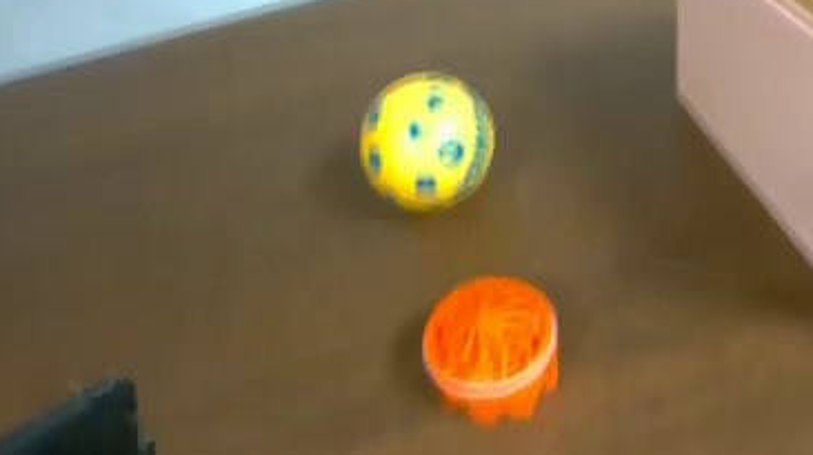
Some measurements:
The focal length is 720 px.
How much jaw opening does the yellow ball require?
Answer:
2.5 inches
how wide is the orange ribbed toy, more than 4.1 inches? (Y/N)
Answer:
N
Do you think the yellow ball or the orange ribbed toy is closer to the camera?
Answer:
the orange ribbed toy
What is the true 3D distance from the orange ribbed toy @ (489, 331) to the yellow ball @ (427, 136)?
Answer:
3.9 inches
